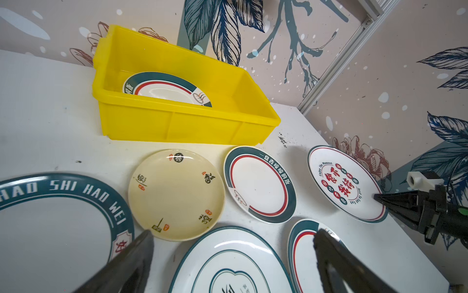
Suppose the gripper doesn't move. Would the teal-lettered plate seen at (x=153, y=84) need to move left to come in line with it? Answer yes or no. No.
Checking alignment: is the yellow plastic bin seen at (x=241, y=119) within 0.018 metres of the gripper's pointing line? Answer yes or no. No.
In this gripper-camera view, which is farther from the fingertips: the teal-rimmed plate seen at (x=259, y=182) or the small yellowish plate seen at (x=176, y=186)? teal-rimmed plate
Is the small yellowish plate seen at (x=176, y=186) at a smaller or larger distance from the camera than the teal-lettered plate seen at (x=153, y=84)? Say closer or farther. closer
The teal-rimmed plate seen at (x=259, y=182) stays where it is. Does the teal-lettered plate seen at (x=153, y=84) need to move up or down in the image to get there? down
